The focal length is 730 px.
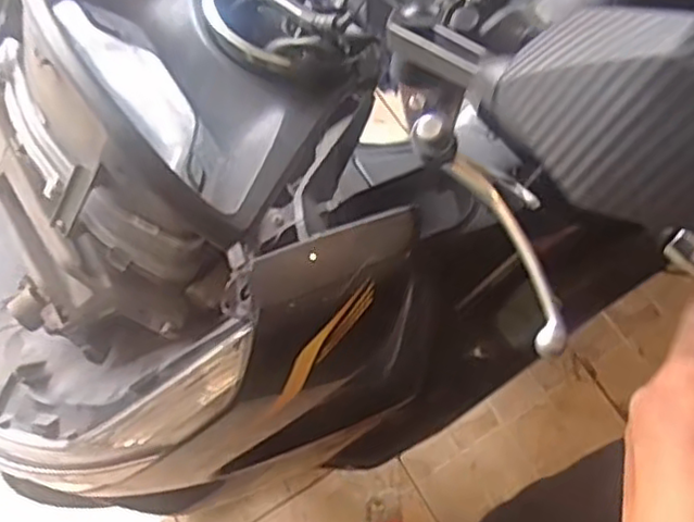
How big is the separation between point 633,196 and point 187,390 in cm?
41.1

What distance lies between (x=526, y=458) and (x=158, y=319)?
991 millimetres

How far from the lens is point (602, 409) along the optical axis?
54.94 inches

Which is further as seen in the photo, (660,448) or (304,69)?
(304,69)

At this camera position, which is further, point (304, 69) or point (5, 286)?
point (5, 286)

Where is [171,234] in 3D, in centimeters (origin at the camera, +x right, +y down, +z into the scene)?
(-12.5, -1.9, 54.7)

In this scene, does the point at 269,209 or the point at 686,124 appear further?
the point at 269,209

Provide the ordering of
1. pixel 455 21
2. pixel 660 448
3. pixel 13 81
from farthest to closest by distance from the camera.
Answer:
pixel 13 81 → pixel 455 21 → pixel 660 448

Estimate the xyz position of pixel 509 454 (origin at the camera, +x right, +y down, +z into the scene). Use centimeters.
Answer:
(31.5, 37.2, 138.8)

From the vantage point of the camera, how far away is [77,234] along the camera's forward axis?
0.577 m

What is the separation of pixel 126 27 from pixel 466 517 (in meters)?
1.057

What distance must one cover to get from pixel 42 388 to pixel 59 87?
0.887 ft

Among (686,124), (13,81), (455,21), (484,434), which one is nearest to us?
(686,124)

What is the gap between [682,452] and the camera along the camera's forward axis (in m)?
0.312

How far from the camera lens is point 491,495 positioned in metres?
1.364

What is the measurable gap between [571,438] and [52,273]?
3.543 feet

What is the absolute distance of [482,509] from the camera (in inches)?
53.48

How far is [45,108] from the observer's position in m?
0.582

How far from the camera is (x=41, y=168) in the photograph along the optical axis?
58.7 cm

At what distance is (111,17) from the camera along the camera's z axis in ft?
2.181

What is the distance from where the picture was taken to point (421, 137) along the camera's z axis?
0.418m

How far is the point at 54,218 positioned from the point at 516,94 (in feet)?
1.330

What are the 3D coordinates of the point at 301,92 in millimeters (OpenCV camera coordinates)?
(-35, -135, 598)
